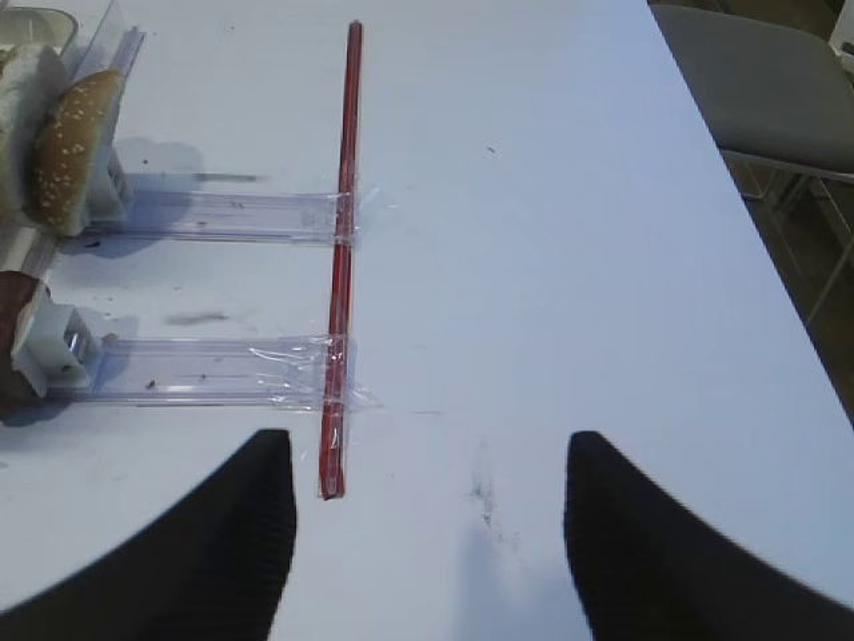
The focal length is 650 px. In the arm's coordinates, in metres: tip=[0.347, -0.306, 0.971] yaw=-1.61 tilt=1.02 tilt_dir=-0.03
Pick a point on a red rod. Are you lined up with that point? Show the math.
Red rod: at (344, 255)
Going straight down, the gripper lands at: (426, 622)
Offset right in the image ≈ -0.047 m
Offset up in the image ≈ 0.183 m
Image right, in the arm's axes = (cos(yaw), sin(yaw)) = (cos(-1.61), sin(-1.61)) = (-0.039, -0.999)
Image up, in the arm's axes = (-sin(yaw), cos(yaw)) = (0.999, -0.039)
Move = offset right * image right + offset up * image up = -0.047 * (-0.039, -0.999) + 0.183 * (0.999, -0.039) = (0.185, 0.040) m
Goal = tip + move = (0.347, -0.306) + (0.185, 0.040) = (0.532, -0.266) m
Length of the move = sqrt(0.185^2 + 0.040^2) = 0.189 m
Lined up (within 0.02 m)? 0.189 >= 0.02, so no
